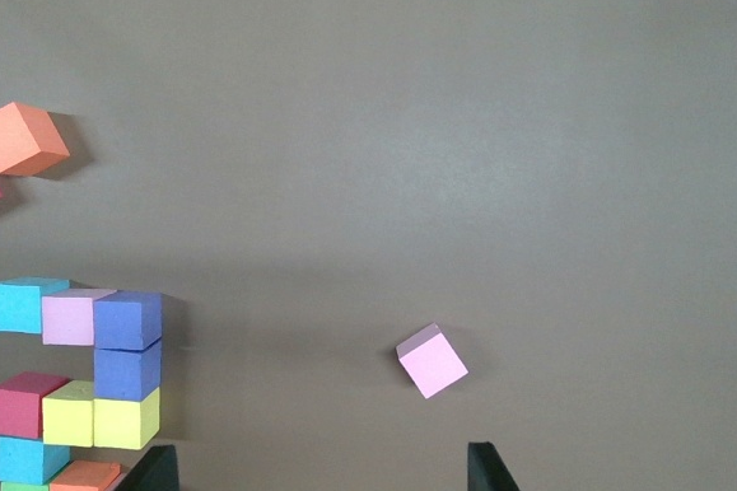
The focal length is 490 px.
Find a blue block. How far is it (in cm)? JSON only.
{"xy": [27, 462], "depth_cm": 60.8}
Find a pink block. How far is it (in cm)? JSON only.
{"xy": [428, 358], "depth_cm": 57.8}
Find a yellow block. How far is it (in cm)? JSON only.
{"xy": [126, 424], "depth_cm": 59.9}
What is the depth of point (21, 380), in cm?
62.9
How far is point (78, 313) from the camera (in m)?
0.58
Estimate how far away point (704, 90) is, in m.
0.59
